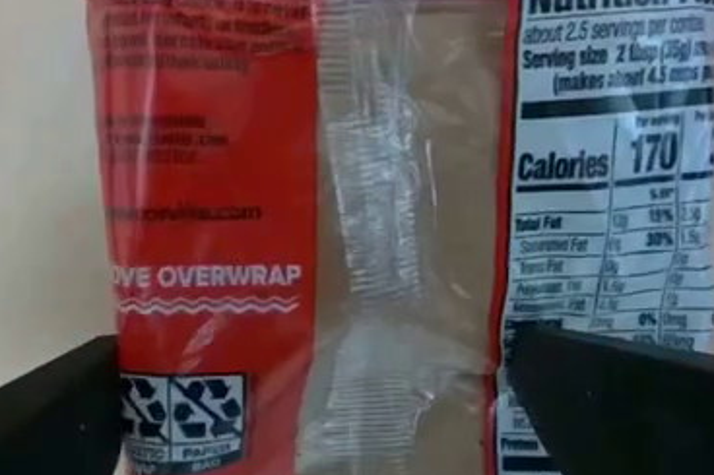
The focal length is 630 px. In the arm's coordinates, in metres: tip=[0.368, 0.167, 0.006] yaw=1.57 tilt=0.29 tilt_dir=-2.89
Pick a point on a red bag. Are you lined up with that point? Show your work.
Red bag: pixel (396, 245)
Spot straight below the gripper: (323, 360)
Offset right in the picture ≈ 0.013 m
Offset up in the picture ≈ 0.021 m
Picture right, in the arm's axes = (cos(yaw), sin(yaw)) = (cos(1.57), sin(1.57)) = (0.001, 1.000)
Picture up, in the arm's axes = (-sin(yaw), cos(yaw)) = (-1.000, 0.001)
Move = offset right × picture right + offset up × picture up = 0.013 × (0.001, 1.000) + 0.021 × (-1.000, 0.001) = (-0.021, 0.013) m
New position = tip + move = (0.368, 0.167) + (-0.021, 0.013) = (0.347, 0.180) m
Distance to move = √((-0.021)² + 0.013²) = 0.025 m
Lined up (within 0.02 m)? 0.025 ≥ 0.02, so no
